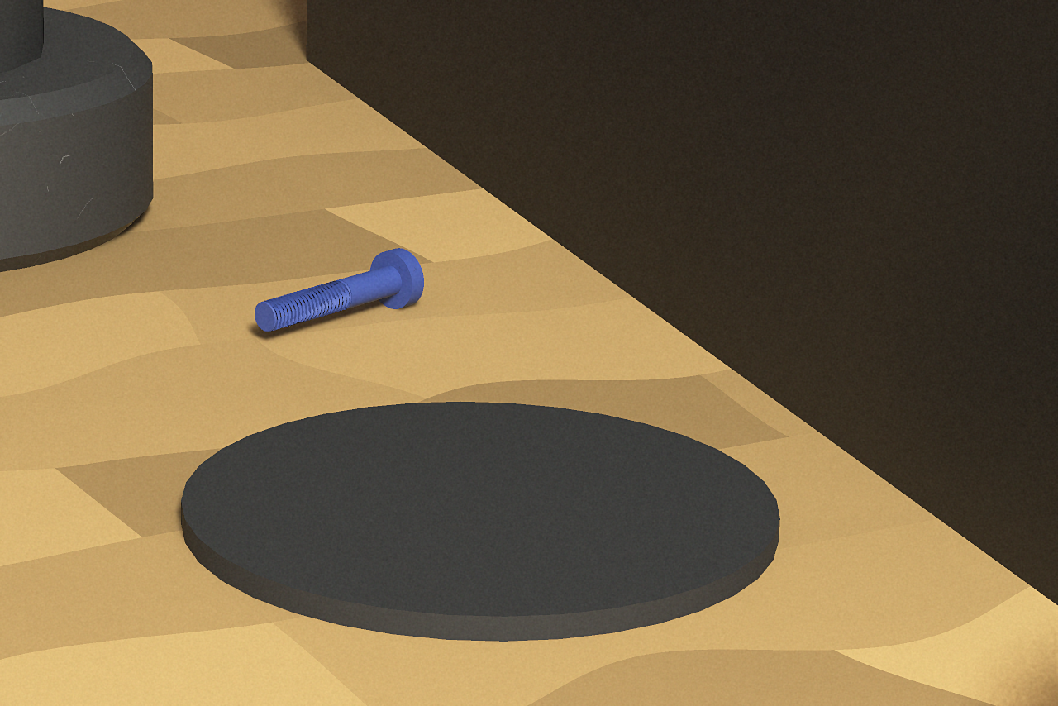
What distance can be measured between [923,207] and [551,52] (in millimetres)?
160

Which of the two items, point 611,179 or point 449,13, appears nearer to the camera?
point 611,179

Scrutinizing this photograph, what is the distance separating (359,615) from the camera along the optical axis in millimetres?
508

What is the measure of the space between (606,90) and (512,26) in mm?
51

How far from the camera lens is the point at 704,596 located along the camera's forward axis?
0.519 metres

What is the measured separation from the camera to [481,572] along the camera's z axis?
0.521 m

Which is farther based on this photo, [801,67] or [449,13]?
[449,13]

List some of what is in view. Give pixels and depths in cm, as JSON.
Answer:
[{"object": "coaster", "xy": [480, 521], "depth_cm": 54.1}]

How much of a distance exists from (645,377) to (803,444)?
1.69 inches

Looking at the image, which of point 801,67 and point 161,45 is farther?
point 161,45

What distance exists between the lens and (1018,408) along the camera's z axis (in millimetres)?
532

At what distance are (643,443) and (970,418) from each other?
2.39 inches

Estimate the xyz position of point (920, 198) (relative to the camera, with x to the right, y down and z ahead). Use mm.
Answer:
(64, -25, 556)

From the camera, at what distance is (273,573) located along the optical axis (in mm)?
518

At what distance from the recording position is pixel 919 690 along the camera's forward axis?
49.4 centimetres

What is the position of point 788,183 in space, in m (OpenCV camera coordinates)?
(0.046, -0.030, 0.601)

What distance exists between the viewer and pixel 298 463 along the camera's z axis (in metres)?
0.564

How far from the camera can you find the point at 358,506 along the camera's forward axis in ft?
1.791
